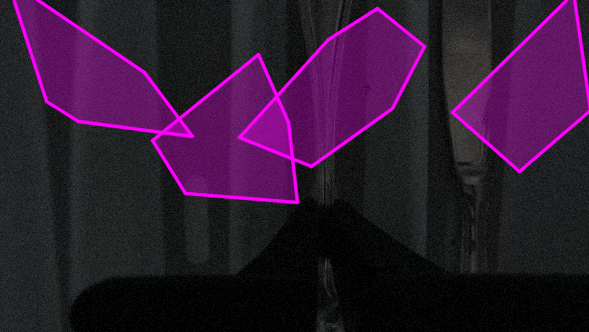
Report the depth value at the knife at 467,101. about 11.9 cm
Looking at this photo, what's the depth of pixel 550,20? about 11.1 cm
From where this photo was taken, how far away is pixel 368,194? about 12.6 cm
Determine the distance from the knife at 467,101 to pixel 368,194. about 5.4 cm
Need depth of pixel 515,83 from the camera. about 11.7 cm
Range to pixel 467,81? about 11.9 cm
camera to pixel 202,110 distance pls about 13.0 cm
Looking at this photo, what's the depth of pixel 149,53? about 12.9 cm
